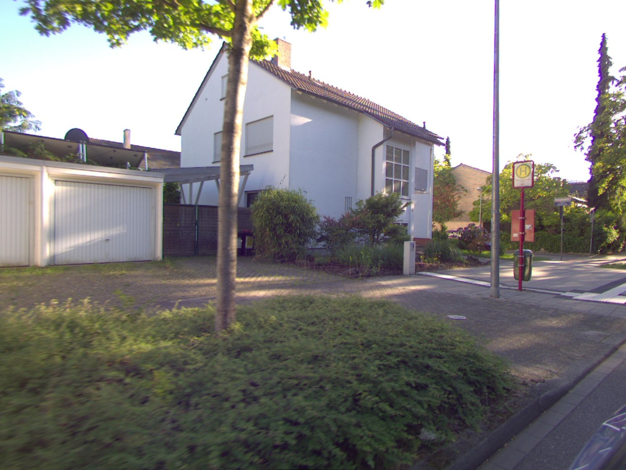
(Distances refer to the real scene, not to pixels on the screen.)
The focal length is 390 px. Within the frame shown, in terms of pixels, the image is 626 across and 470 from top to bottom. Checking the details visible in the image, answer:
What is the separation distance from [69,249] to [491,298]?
33.5 feet

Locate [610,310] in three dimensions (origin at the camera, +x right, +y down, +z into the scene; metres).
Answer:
(5.42, 1.32, 7.23)

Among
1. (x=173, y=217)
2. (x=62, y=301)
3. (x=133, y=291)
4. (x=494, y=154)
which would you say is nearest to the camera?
(x=62, y=301)

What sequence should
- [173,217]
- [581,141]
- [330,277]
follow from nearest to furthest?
[330,277], [173,217], [581,141]

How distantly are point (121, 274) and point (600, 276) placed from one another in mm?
13733

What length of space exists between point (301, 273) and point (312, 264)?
1121 mm

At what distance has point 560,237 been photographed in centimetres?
2801

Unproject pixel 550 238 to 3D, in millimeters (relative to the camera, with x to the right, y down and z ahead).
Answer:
(17130, 238, 28453)

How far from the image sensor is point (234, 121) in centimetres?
310

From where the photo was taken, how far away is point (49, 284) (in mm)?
7284

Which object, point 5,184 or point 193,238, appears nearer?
point 5,184

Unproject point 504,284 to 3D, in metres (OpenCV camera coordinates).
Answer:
(5.03, 1.24, 10.34)

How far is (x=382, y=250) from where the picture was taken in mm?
11893

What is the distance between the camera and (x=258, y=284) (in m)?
8.50

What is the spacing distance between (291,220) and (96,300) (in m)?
7.21

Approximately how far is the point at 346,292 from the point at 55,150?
28.3ft

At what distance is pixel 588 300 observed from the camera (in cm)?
797

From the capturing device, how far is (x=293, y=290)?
797 centimetres

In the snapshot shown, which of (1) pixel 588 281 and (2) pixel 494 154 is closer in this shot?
(2) pixel 494 154

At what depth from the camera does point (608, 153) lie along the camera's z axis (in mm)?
28508

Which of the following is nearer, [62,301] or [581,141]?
[62,301]

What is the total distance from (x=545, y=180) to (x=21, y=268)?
101 feet

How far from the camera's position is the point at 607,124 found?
98.8ft
